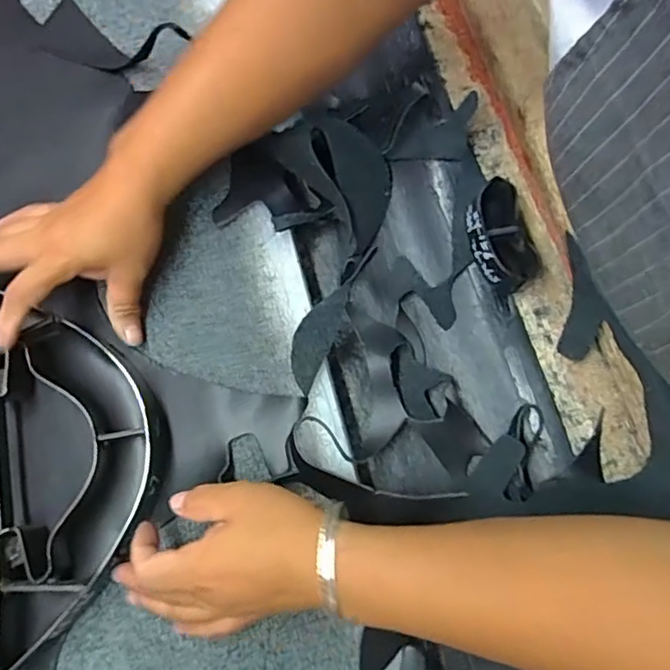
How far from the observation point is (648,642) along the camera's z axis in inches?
10.36

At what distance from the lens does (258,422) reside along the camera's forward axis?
16.11 inches

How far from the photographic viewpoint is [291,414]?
406 mm

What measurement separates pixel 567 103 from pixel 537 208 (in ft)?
0.570

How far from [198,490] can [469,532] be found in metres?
0.166

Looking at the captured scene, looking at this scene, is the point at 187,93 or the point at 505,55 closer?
the point at 187,93

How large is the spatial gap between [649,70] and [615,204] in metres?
0.059

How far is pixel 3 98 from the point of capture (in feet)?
1.626

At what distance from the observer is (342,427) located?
1.339 feet

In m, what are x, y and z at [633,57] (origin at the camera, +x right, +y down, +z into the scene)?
(0.116, -0.108, 0.234)

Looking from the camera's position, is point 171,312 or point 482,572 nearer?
point 482,572

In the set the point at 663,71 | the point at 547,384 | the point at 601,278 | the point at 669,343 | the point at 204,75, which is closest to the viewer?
the point at 663,71

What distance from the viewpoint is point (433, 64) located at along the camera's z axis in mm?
486

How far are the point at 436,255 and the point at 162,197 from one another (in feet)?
0.683

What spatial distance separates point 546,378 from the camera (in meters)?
0.420

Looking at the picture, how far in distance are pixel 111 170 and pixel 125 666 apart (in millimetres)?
337

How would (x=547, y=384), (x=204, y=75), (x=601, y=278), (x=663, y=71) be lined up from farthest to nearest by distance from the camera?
1. (x=547, y=384)
2. (x=204, y=75)
3. (x=601, y=278)
4. (x=663, y=71)

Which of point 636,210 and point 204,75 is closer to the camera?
point 636,210

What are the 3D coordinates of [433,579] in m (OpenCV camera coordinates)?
(0.051, 0.128, 0.303)

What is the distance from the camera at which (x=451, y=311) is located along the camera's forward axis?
44.1cm

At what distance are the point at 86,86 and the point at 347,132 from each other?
23.1 centimetres

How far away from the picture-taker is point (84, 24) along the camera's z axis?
0.500 m

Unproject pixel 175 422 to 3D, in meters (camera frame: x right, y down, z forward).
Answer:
(-0.116, 0.064, 0.417)
